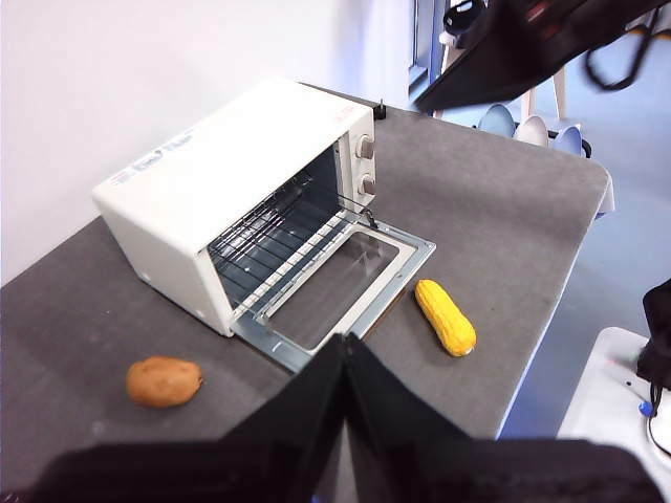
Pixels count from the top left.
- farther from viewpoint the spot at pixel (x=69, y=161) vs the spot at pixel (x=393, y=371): spot at pixel (x=69, y=161)
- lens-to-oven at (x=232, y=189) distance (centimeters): 59.6
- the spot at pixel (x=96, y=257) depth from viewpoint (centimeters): 82.0
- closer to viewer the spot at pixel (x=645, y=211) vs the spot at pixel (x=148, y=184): spot at pixel (x=148, y=184)
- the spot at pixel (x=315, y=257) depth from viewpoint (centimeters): 73.8
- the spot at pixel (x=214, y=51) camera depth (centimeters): 96.2
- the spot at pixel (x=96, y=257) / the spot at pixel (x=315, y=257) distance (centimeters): 38.7
